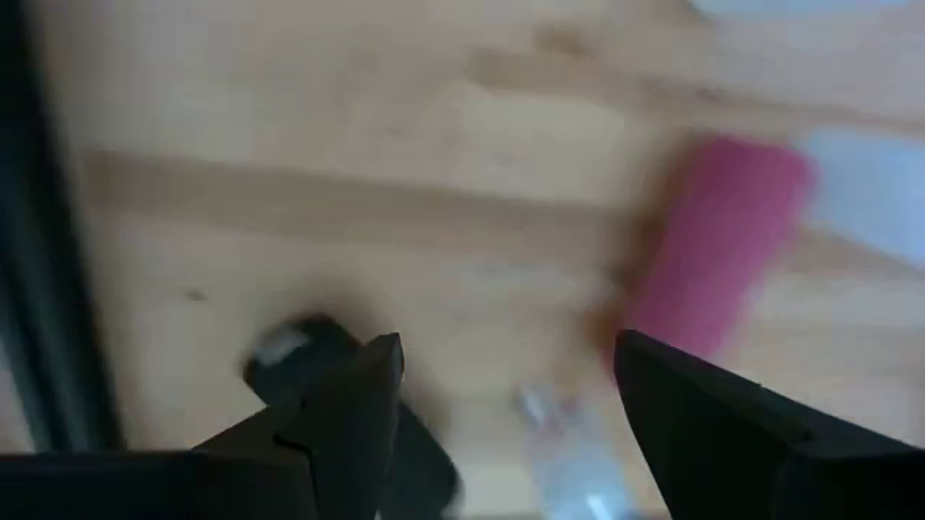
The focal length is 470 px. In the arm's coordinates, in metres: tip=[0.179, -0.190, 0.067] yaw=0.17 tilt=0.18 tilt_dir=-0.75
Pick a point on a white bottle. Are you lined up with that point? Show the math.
White bottle: pixel (573, 451)
Where the gripper would land: (469, 212)
Error right in the picture ≈ 0.058 m
Error up in the picture ≈ -0.144 m
Picture right, in the arm's axes = (cos(yaw), sin(yaw)) = (cos(0.17), sin(0.17)) = (0.986, 0.169)
Picture up, in the arm's axes = (-sin(yaw), cos(yaw)) = (-0.169, 0.986)
Move = error right × picture right + error up × picture up = 0.058 × (0.986, 0.169) + (-0.144) × (-0.169, 0.986) = (0.082, -0.132) m
Goal = tip + move = (0.179, -0.190) + (0.082, -0.132) = (0.261, -0.322) m
Length of the move = √(0.082² + (-0.132)²) = 0.155 m
Lined up (within 0.02 m)? 0.155 ≥ 0.02, so no
